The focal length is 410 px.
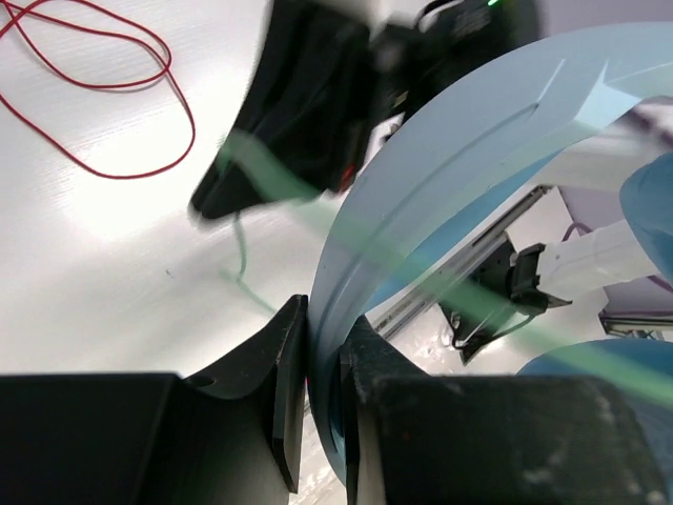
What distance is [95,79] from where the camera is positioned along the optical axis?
16.29 inches

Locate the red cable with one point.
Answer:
(106, 86)

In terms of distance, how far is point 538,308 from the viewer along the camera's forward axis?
55.6cm

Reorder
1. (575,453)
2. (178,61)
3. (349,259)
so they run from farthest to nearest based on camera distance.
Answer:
(178,61), (349,259), (575,453)

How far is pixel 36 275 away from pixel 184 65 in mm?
270

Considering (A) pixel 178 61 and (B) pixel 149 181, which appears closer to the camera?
(B) pixel 149 181

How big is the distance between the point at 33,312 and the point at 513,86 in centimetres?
43.0

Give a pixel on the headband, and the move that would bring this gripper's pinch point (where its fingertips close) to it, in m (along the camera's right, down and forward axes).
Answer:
(463,137), offset (0.032, -0.041, -0.064)

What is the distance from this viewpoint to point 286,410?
0.081m

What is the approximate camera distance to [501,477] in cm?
2.9

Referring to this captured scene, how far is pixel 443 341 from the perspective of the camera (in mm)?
613

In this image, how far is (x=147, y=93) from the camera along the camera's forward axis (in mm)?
438

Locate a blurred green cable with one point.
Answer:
[421,284]

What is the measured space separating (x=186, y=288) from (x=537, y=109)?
415mm

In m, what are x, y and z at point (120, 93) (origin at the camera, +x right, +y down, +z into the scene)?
(-0.228, -0.172, 0.424)

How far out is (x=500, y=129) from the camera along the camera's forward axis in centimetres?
8.1

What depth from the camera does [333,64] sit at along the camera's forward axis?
20.9cm

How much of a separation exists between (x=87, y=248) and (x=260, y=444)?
0.408m

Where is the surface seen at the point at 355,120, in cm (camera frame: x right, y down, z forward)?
(0.9, -8.0, 23.8)

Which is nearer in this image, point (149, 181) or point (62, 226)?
point (62, 226)
